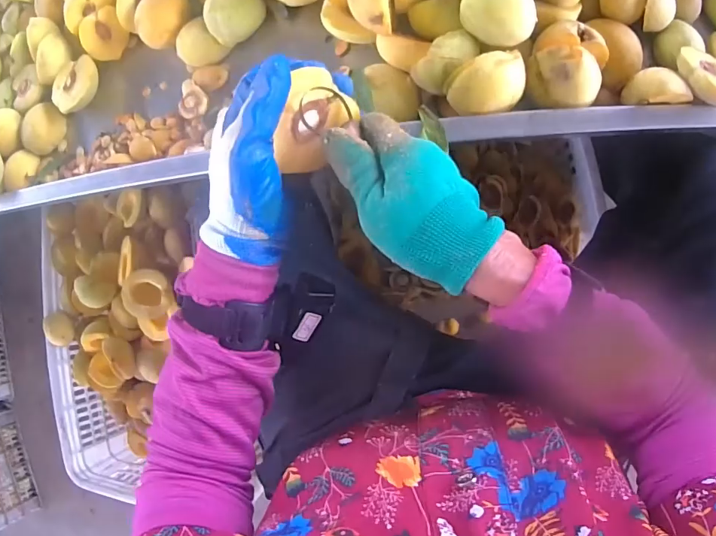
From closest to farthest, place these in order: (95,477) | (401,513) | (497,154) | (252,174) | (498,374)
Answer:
(401,513)
(252,174)
(498,374)
(497,154)
(95,477)

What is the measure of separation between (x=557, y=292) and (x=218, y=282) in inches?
8.15

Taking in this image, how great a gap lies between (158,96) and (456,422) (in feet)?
1.450

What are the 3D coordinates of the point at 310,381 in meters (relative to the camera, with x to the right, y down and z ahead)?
(-0.046, 0.112, 0.444)

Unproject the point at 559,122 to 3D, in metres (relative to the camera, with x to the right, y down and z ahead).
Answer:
(0.161, -0.113, 0.330)

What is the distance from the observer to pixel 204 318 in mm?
300

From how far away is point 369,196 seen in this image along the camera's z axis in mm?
262

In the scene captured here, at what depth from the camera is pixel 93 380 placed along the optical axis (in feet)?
2.125

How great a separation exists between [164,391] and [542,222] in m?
0.484

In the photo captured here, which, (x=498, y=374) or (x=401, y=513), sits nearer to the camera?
(x=401, y=513)

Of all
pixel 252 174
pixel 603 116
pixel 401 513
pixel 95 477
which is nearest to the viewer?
pixel 401 513

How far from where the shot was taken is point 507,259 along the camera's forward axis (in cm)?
25.6

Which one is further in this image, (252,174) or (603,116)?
(603,116)

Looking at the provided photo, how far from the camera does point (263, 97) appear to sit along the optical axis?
0.820 feet

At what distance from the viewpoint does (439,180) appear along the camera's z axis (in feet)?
0.849

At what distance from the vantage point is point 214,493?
291mm

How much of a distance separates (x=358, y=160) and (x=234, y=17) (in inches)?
10.36

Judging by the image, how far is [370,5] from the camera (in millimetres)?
329

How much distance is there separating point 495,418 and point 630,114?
262mm

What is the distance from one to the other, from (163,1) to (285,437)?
1.593 ft

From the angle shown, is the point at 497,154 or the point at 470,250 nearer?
the point at 470,250

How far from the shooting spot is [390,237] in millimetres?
258

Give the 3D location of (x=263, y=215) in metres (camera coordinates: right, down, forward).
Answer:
(-0.058, -0.032, 0.282)
